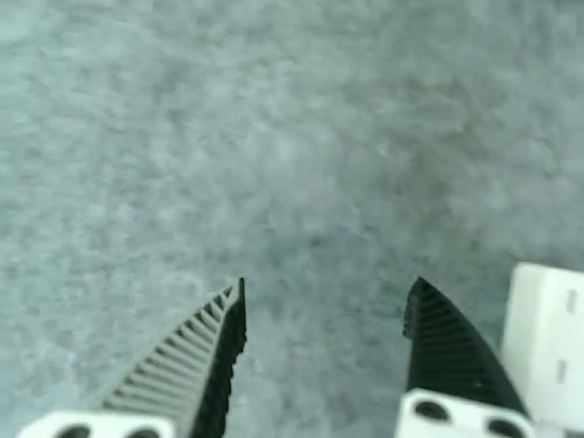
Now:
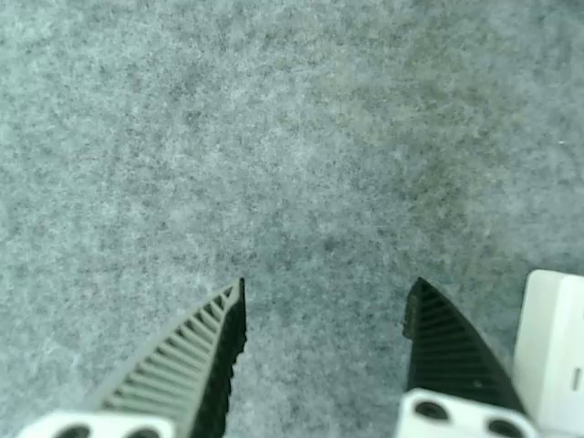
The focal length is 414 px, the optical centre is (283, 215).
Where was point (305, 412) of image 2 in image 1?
[296, 409]
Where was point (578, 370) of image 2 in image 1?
[563, 362]
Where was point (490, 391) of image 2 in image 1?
on the gripper
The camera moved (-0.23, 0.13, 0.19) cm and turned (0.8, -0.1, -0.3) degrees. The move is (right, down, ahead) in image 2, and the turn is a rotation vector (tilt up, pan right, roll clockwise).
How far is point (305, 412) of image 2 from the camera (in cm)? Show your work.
In image 1: (296, 409)
Lens distortion: small
With the camera's turn undone = (296, 409) rotated by (-0.8, 0.1, 0.3) degrees = (296, 416)
Parallax in x = 296 - 305 = -9 px, too small to triangulate
Depth by eye ~ 14.1 cm
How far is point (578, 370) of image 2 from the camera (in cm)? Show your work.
In image 1: (563, 362)
Lens distortion: small
With the camera's turn undone = (563, 362) rotated by (-0.8, 0.1, 0.3) degrees = (565, 370)
Parallax in x = 565 - 578 = -13 px
Pixels from centre = 565 - 283 = 282 px
Depth = (focal length * move right - pixels from centre * move ahead) / parallax = (414 * (-0.23) - 282 * 0.19) / (-13) = (-95.22 - 53.58) / (-13) = -148.8 / (-13) = 11.4 cm
